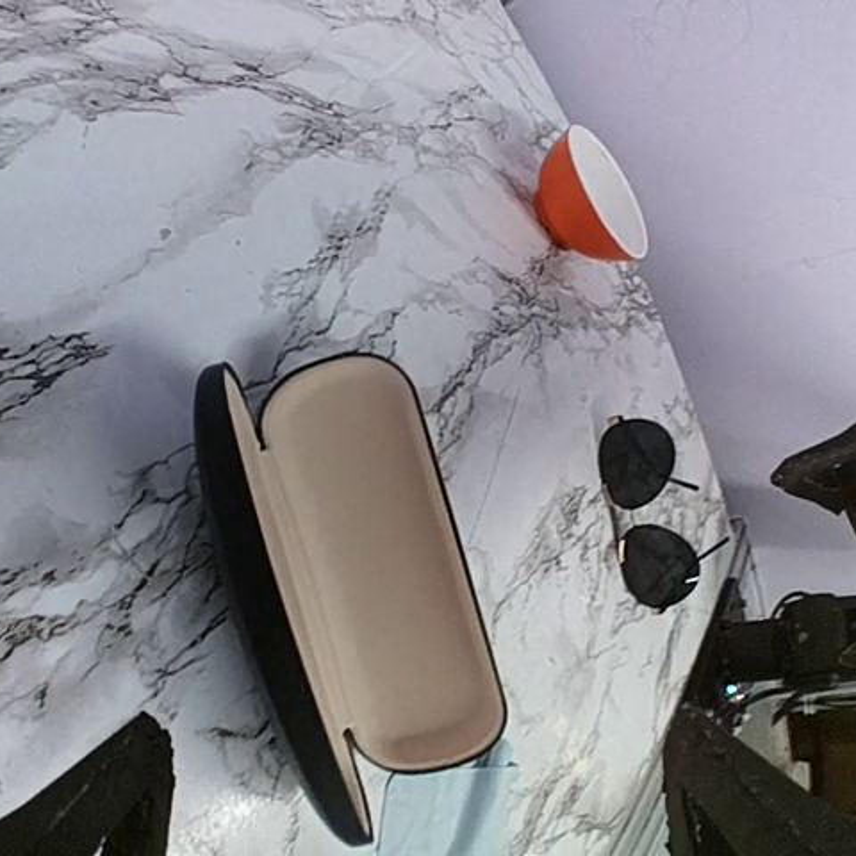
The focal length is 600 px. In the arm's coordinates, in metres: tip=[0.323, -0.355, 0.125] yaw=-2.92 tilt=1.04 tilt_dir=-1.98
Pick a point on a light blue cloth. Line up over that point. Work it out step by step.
Light blue cloth: pixel (448, 812)
Where the gripper would land: (160, 694)
Gap right in the image: about 0.135 m
Gap up in the image: about -0.062 m
Image right, in the arm's axes = (cos(yaw), sin(yaw)) = (cos(-2.92), sin(-2.92)) = (-0.976, -0.220)
Image up, in the arm's axes = (-sin(yaw), cos(yaw)) = (0.220, -0.976)
Move = gap right * image right + gap up * image up = 0.135 * (-0.976, -0.220) + (-0.062) * (0.220, -0.976) = (-0.145, 0.031) m
Goal = tip + move = (0.323, -0.355) + (-0.145, 0.031) = (0.178, -0.324) m
Distance to move = sqrt((-0.145)^2 + 0.031^2) = 0.148 m
Already lined up (within 0.02 m)? 0.148 >= 0.02, so no
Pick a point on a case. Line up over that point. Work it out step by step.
Case: pixel (341, 562)
Where the gripper would land: (160, 694)
Gap right in the image: about 0.061 m
Gap up in the image: about 0.049 m
Image right, in the arm's axes = (cos(yaw), sin(yaw)) = (cos(-2.92), sin(-2.92)) = (-0.976, -0.220)
Image up, in the arm's axes = (-sin(yaw), cos(yaw)) = (0.220, -0.976)
Move = gap right * image right + gap up * image up = 0.061 * (-0.976, -0.220) + 0.049 * (0.220, -0.976) = (-0.049, -0.061) m
Goal = tip + move = (0.323, -0.355) + (-0.049, -0.061) = (0.274, -0.416) m
Distance to move = sqrt((-0.049)^2 + (-0.061)^2) = 0.078 m
Already lined up (within 0.02 m)? 0.078 >= 0.02, so no
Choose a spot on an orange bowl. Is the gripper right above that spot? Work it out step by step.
Orange bowl: pixel (587, 205)
Where the gripper would land: (160, 694)
Gap right in the image: about 0.235 m
Gap up in the image: about 0.301 m
Image right, in the arm's axes = (cos(yaw), sin(yaw)) = (cos(-2.92), sin(-2.92)) = (-0.976, -0.220)
Image up, in the arm's axes = (-sin(yaw), cos(yaw)) = (0.220, -0.976)
Move = gap right * image right + gap up * image up = 0.235 * (-0.976, -0.220) + 0.301 * (0.220, -0.976) = (-0.163, -0.345) m
Goal = tip + move = (0.323, -0.355) + (-0.163, -0.345) = (0.160, -0.700) m
Distance to move = sqrt((-0.163)^2 + (-0.345)^2) = 0.382 m
Lined up (within 0.02 m)? 0.382 >= 0.02, so no
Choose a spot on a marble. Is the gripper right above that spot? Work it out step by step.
Marble: pixel (97, 200)
Where the gripper would land: (160, 694)
Gap right in the image: about -0.050 m
Gap up in the image: about 0.169 m
Image right, in the arm's axes = (cos(yaw), sin(yaw)) = (cos(-2.92), sin(-2.92)) = (-0.976, -0.220)
Image up, in the arm's axes = (-sin(yaw), cos(yaw)) = (0.220, -0.976)
Move = gap right * image right + gap up * image up = -0.050 * (-0.976, -0.220) + 0.169 * (0.220, -0.976) = (0.086, -0.154) m
Goal = tip + move = (0.323, -0.355) + (0.086, -0.154) = (0.409, -0.509) m
Distance to move = sqrt(0.086^2 + (-0.154)^2) = 0.176 m
Lined up (within 0.02 m)? 0.176 >= 0.02, so no
